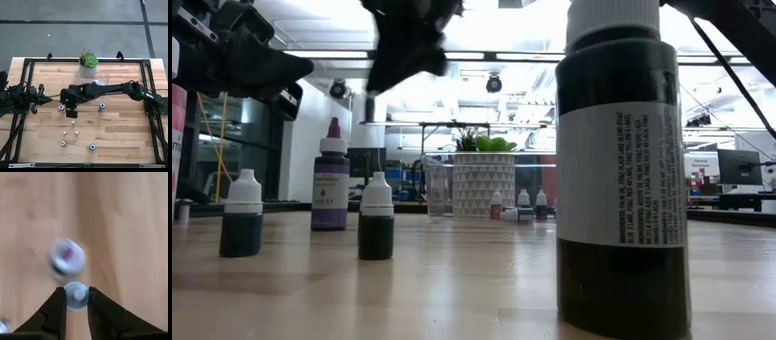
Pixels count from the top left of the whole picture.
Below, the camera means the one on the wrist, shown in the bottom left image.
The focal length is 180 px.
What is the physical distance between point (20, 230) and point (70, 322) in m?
0.151

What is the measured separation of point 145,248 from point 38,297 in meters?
0.173

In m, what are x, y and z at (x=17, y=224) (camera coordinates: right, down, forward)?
(-0.100, -0.048, 0.265)

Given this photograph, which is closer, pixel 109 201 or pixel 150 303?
pixel 150 303

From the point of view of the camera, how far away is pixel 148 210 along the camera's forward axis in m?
0.302

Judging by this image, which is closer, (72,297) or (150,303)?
(72,297)

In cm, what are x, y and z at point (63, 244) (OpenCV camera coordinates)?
(-1.9, -1.0, 16.5)

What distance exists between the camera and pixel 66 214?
280 mm

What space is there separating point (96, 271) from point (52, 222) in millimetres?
98

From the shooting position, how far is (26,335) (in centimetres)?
3.4

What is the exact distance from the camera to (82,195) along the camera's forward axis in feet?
0.957

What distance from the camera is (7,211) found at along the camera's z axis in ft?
0.877

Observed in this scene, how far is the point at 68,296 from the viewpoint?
4.24 inches

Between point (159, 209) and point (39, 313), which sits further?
point (159, 209)

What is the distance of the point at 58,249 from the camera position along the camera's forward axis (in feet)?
0.545

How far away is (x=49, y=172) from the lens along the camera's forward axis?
29.3 centimetres

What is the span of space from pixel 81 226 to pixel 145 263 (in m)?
0.108
